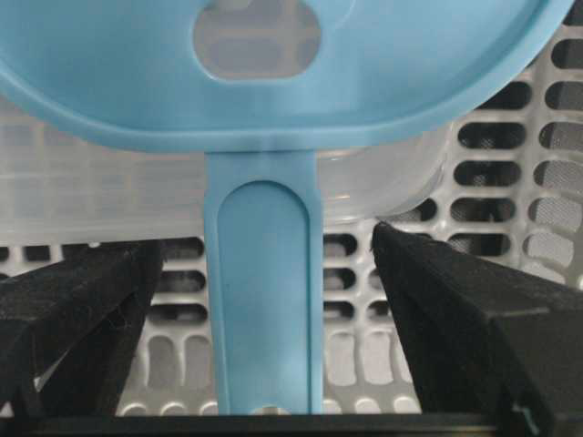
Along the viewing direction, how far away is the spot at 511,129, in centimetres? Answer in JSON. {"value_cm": 21.1}
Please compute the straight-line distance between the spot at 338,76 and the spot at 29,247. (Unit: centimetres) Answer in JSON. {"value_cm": 15.3}
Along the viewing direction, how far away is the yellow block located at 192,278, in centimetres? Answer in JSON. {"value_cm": null}
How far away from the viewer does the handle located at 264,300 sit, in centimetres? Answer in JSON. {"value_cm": 13.3}
